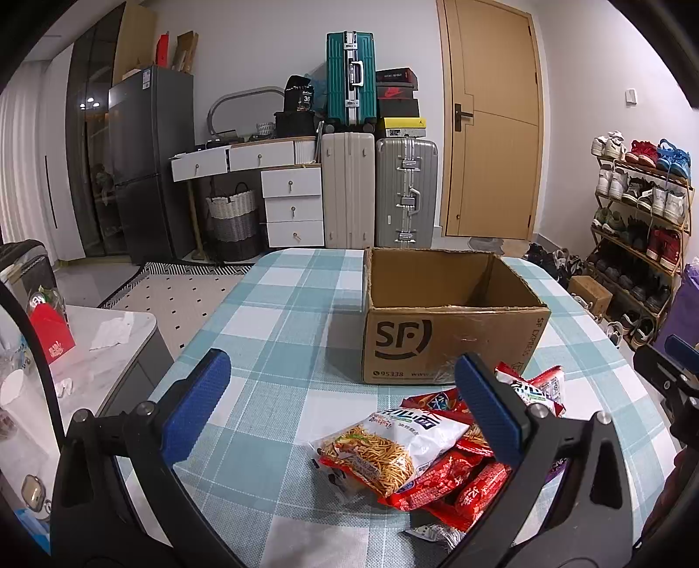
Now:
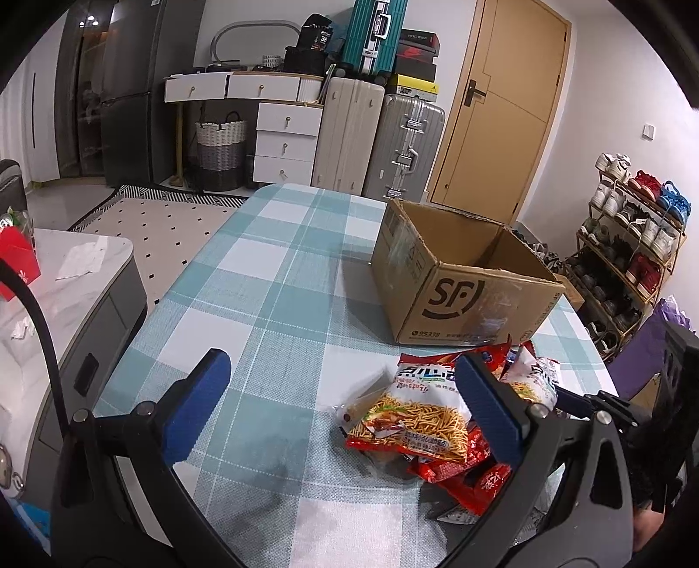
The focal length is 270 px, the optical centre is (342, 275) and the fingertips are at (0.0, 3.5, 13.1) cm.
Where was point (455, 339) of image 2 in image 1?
[421, 378]
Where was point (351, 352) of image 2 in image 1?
[329, 394]
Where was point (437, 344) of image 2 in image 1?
[404, 382]
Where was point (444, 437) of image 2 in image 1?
[379, 466]
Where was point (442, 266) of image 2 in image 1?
[375, 311]
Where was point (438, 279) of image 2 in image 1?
[376, 323]
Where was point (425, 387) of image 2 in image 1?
[390, 424]
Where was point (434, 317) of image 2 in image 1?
[389, 358]
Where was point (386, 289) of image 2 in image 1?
[363, 335]
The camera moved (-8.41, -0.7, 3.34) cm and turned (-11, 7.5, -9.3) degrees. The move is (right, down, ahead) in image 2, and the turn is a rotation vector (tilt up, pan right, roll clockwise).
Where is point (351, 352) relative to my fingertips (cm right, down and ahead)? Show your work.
Match in image 1: (329, 394)
Lens distortion: small
Corrected for the turn = (329, 394) rotated by (11, -7.5, 9.3) degrees = (281, 332)
Shift in x = 281 − 351 = -70 px
Pixels from centre = 281 − 342 = -61 px
Depth = (focal length × move right − pixels from centre × move ahead) / shift = (270 × (-8.41) − (-61) × 3.34) / (-70) = (-2270.7 − (-203.74)) / (-70) = -2066.96 / (-70) = 29.5 cm
Right of the camera ≈ 1.0 cm
Down from the camera ≈ 8.7 cm
Offset = (right, down, depth) − fingertips = (1.0, 8.7, 29.5) − (0.0, 3.5, 13.1) = (1.0, 5.2, 16.4) cm
Between the fingers? no
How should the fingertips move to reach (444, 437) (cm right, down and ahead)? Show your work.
Match in image 1: (379, 466)
Lens distortion: too large to triangulate
Depth by eye ≈ 15.7 cm
Right of the camera ≈ 7.3 cm
Down from the camera ≈ 11.6 cm
Offset = (right, down, depth) − fingertips = (7.3, 11.6, 15.7) − (0.0, 3.5, 13.1) = (7.3, 8.1, 2.6) cm
Between the fingers? no
